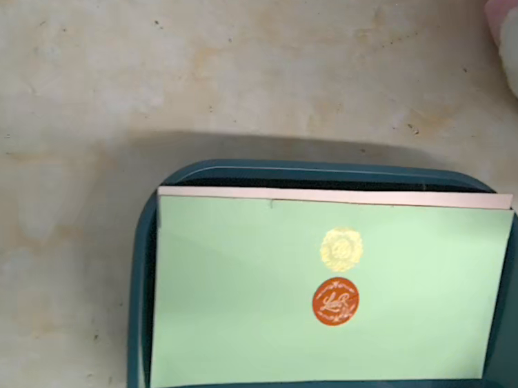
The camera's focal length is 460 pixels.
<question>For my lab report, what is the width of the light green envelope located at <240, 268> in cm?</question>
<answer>10.2 cm</answer>
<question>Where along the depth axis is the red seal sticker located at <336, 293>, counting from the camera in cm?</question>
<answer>26.7 cm</answer>
